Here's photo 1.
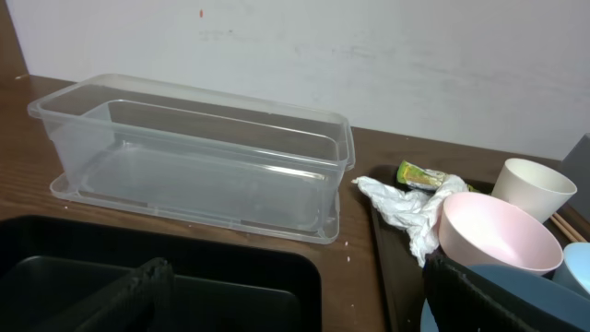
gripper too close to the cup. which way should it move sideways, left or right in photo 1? left
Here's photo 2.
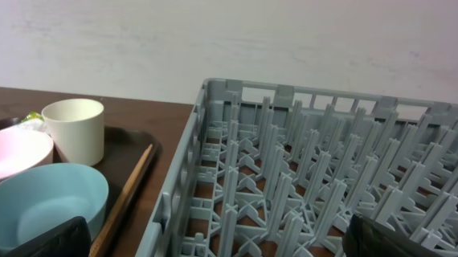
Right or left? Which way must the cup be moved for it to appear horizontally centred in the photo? right
